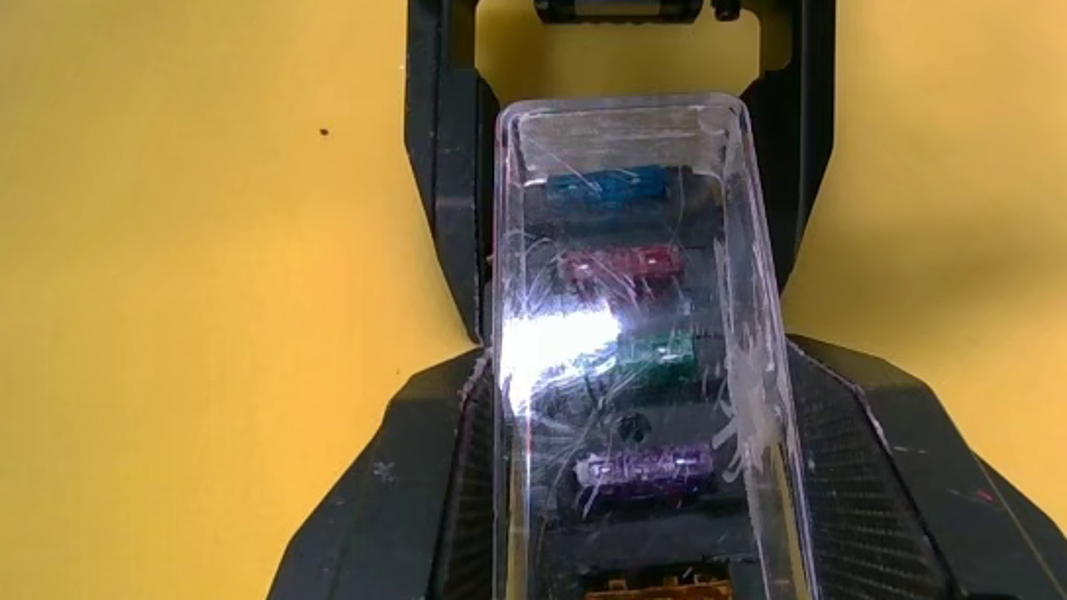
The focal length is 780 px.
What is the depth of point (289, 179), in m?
0.154
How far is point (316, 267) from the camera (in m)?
0.146
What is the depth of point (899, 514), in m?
0.065
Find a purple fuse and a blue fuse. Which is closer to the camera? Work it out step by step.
Purple fuse: at (667, 471), depth ~ 9.0 cm
Blue fuse: at (610, 187), depth ~ 11.1 cm
Depths: 9.0 < 11.1
Closer to the camera: purple fuse
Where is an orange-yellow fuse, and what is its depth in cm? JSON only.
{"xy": [689, 597], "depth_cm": 8.5}
